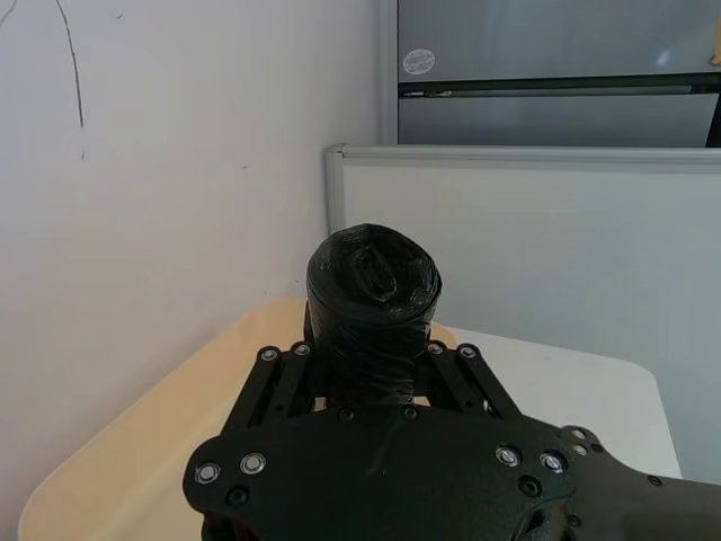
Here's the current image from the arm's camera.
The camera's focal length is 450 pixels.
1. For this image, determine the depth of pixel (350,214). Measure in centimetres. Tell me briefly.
Measured from the camera, pixel (350,214) is 79.1 cm away.
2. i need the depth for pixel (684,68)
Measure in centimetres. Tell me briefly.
From the viewpoint of this photo, pixel (684,68) is 87.6 cm away.
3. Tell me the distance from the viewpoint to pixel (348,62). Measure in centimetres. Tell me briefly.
Pixel (348,62) is at a depth of 72.3 cm.
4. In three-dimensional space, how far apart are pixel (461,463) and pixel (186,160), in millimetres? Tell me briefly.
In the real scene, pixel (461,463) and pixel (186,160) are separated by 423 mm, point to point.
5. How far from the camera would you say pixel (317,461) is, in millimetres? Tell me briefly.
The camera is separated from pixel (317,461) by 106 mm.
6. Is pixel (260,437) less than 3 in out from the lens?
No
